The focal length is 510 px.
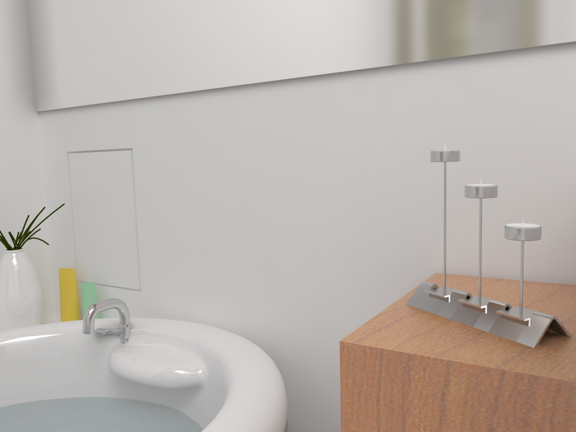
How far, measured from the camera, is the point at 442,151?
0.60 m

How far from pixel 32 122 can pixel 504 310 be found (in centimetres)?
123

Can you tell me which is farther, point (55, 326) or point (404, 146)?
point (55, 326)

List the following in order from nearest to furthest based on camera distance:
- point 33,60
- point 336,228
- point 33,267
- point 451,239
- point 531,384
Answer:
point 531,384 → point 451,239 → point 336,228 → point 33,267 → point 33,60

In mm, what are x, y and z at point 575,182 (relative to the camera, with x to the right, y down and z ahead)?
(399, -46, 712)

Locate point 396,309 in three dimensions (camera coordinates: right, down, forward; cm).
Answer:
(13, 11, 63)

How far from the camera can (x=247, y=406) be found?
2.27 ft

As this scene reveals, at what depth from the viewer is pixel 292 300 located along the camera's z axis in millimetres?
980

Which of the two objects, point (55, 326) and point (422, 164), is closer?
point (422, 164)

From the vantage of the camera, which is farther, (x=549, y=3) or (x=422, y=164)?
(x=422, y=164)

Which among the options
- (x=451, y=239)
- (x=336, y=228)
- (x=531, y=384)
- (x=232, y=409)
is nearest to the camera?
(x=531, y=384)

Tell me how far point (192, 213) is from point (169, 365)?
1.06 ft

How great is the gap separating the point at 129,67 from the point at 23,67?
1.19 feet

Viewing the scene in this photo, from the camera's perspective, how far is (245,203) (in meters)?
1.02

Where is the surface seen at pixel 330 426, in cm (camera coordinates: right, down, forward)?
(8, 40, 96)

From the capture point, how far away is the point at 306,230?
3.11 feet

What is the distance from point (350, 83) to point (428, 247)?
1.00 ft

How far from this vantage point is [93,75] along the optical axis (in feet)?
3.92

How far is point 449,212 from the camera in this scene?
0.81 meters

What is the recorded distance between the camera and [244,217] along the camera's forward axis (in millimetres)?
1019

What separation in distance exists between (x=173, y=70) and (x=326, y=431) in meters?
0.78

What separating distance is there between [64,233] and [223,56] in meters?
0.67

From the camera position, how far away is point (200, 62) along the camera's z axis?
1026mm
